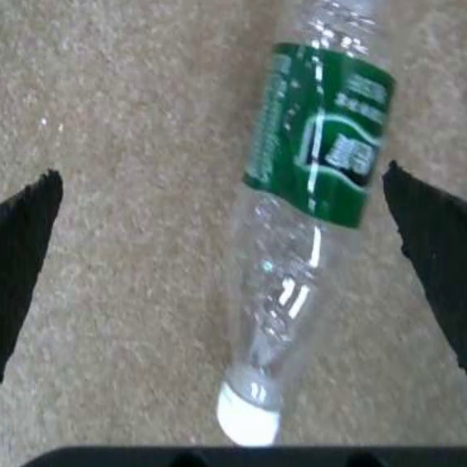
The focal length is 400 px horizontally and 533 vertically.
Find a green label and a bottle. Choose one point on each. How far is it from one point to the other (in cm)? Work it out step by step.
Green label: pixel (317, 138), depth ~ 17.9 cm
Bottle: pixel (328, 90), depth ~ 17.7 cm
Offset across the image ~ 1.6 cm
Depth offset = 17.9 - 17.7 = 0.2 cm
Straight-line distance = sqrt(offset across the image**2 + depth offset**2) = sqrt(1.6**2 + 0.2**2) = 1.6 cm
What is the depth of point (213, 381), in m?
0.247
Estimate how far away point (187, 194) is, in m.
0.241
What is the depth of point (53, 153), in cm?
23.9
